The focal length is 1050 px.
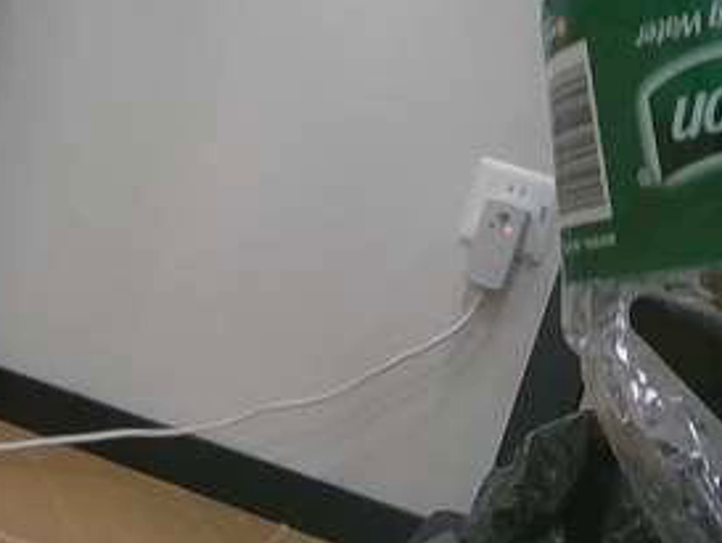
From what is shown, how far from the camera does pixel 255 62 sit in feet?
3.573

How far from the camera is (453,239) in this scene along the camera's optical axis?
1.047 m

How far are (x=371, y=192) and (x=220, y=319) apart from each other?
213 millimetres

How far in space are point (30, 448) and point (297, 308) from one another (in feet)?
1.080

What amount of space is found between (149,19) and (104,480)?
1.587 feet

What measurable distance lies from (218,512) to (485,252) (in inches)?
15.56

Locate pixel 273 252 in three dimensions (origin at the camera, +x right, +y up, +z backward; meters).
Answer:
(-0.090, 0.018, -1.099)

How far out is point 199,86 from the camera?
110.7 cm

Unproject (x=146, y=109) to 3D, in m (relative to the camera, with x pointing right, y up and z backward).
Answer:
(-0.223, 0.168, -1.124)

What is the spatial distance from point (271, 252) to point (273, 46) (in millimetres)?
210

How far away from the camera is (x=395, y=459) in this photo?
3.538 ft

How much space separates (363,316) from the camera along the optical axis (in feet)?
3.534

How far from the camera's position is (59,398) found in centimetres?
117.0

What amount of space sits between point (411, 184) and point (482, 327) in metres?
0.160

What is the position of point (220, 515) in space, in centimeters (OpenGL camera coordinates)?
(-14.8, -25.9, -110.5)

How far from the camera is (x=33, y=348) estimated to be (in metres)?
1.184

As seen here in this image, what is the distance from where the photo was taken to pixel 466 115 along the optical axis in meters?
1.035

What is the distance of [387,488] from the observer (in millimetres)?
1083
